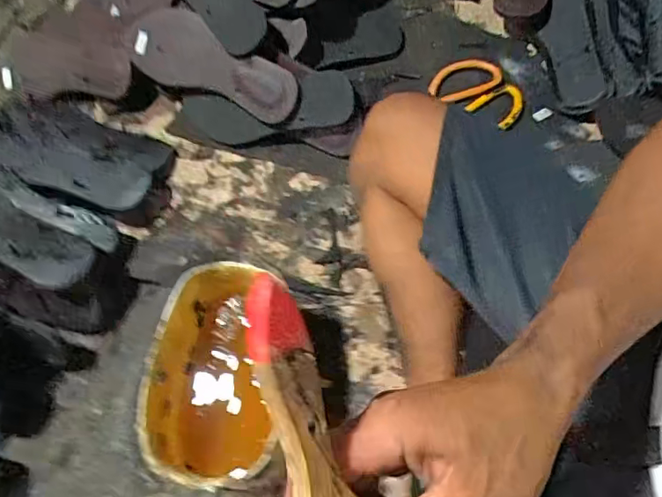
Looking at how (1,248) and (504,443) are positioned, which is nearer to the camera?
(504,443)

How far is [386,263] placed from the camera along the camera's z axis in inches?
19.55

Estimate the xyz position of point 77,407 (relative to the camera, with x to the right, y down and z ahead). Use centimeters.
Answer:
(-27.7, 17.3, 60.4)

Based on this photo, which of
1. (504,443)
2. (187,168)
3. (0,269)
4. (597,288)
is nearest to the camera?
(504,443)

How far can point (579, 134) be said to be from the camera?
0.647m

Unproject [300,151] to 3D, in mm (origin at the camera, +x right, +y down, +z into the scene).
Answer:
(-38, -124, 691)

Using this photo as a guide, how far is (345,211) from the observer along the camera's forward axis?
67.1 centimetres

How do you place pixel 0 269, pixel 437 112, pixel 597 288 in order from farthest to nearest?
pixel 0 269, pixel 437 112, pixel 597 288

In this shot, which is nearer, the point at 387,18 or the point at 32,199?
the point at 32,199

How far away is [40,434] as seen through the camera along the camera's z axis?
59.8 cm

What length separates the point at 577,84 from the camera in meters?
0.662

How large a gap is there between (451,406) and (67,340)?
519 mm

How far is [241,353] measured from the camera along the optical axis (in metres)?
0.568

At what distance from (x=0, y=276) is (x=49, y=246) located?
0.055 meters

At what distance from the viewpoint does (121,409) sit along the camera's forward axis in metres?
0.591

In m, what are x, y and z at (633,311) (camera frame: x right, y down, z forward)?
(0.165, 0.034, 0.286)

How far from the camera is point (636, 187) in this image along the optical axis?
0.319 meters

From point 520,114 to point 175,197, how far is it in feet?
1.471

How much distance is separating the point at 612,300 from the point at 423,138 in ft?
0.911

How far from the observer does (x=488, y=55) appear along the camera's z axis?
0.709 m

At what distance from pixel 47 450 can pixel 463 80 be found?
25.50 inches

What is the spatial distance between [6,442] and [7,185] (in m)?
0.289

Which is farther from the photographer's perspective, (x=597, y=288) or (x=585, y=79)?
(x=585, y=79)
